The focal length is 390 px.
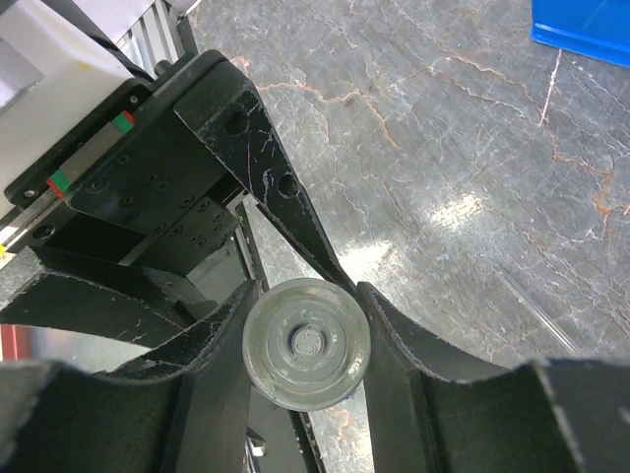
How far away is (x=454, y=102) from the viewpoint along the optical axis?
0.338m

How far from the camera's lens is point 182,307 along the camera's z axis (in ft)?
0.505

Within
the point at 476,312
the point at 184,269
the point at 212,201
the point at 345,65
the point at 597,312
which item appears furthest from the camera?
the point at 345,65

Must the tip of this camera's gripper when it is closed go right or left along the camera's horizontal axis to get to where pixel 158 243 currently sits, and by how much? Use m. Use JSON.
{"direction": "left", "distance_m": 0.061}

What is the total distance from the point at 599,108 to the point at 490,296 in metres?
0.161

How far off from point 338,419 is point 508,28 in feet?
1.235

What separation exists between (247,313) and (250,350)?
11 mm

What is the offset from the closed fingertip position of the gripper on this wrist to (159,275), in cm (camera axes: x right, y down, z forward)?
(-6.4, -0.4, 1.7)

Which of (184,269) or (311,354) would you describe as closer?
(311,354)

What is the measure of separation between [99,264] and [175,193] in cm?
3.5

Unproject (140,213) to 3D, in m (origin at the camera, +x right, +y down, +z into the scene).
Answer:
(-0.059, -0.008, 0.131)

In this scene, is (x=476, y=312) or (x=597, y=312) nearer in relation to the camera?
(x=597, y=312)

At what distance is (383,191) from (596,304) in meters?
0.187

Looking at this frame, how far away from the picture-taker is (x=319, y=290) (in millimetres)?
119

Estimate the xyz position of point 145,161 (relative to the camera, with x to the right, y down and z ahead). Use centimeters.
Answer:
(-5.0, -2.3, 11.5)

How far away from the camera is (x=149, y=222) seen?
0.456ft

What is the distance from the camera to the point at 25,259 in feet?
0.337

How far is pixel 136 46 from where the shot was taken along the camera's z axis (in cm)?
59.1

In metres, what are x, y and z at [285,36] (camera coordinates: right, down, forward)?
(-0.032, -0.232, 0.444)

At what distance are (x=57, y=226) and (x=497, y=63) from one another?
1.132 ft

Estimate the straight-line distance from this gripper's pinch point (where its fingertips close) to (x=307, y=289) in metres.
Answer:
0.030

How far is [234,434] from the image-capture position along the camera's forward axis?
0.296 feet

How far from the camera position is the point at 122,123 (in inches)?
4.20

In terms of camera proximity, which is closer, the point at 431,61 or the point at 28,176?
the point at 28,176

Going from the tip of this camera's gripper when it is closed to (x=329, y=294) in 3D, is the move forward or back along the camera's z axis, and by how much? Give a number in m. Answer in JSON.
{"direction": "back", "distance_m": 0.030}

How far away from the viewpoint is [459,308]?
31.7 centimetres

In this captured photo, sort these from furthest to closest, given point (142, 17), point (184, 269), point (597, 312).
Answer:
point (142, 17) → point (597, 312) → point (184, 269)
